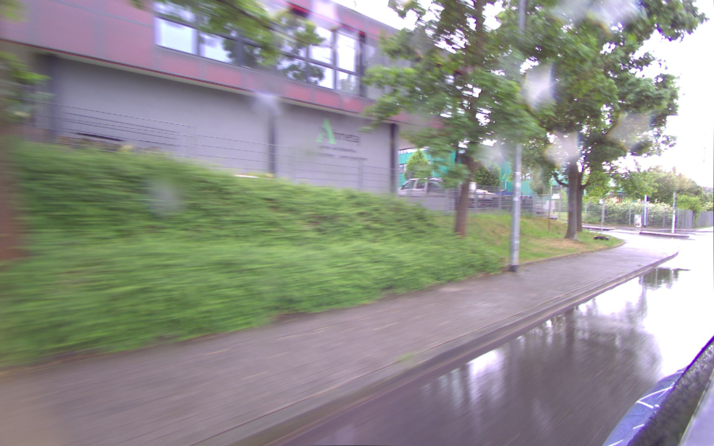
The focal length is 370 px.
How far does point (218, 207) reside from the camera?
616 cm

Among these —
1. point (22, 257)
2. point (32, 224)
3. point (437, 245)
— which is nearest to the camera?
point (22, 257)

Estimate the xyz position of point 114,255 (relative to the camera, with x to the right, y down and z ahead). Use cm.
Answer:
(-272, 40, 423)

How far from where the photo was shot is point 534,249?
1235cm

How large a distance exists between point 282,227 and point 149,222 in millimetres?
2132

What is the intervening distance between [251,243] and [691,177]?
2561 inches

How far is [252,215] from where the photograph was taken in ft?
20.8

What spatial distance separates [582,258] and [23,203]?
13.2 metres

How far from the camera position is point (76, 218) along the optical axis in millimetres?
4737

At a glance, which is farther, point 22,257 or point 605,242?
point 605,242

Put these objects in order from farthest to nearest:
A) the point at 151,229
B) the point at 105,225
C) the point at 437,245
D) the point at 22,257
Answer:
the point at 437,245 → the point at 151,229 → the point at 105,225 → the point at 22,257

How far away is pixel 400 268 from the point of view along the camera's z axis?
6421mm

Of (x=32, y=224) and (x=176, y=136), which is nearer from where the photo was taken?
(x=32, y=224)

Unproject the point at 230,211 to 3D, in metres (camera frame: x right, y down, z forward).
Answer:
(-2.05, -0.12, 6.23)

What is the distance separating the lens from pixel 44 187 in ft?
15.2

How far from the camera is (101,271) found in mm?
3826

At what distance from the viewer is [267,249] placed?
512 centimetres

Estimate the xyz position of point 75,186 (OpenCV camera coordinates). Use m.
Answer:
(-3.71, -0.42, 4.96)

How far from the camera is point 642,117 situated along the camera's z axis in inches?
523

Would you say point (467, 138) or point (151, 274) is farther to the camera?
point (467, 138)

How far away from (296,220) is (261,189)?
0.90 meters

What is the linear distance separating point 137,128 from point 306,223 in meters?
6.37

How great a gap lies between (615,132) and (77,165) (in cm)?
1518
